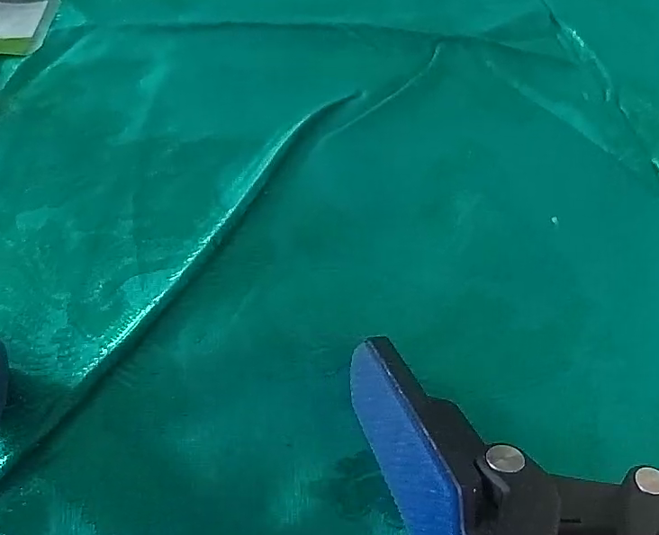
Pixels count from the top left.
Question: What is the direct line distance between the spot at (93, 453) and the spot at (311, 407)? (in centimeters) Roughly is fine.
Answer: Around 5 cm, point to point.

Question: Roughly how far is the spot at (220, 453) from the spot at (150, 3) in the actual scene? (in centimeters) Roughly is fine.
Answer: 17 cm

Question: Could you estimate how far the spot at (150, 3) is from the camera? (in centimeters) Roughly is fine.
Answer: Close to 19 cm.

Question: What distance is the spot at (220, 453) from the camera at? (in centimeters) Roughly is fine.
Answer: Depth: 11 cm.

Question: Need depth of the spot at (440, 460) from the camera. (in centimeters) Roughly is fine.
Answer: 8 cm or so.

